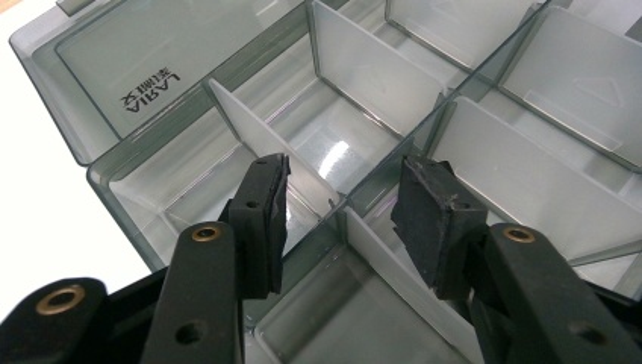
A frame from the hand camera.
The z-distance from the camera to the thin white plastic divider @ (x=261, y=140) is 11.2 centimeters.
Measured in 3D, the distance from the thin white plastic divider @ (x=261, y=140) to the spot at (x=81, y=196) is 9.6 centimeters.
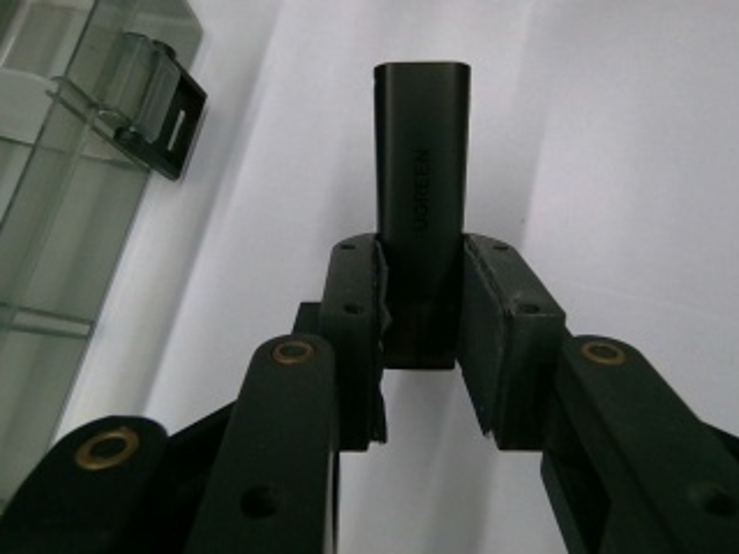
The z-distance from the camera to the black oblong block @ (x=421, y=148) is 8.7 centimeters.
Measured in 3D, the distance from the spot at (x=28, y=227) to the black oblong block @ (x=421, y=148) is 8.3 centimeters.
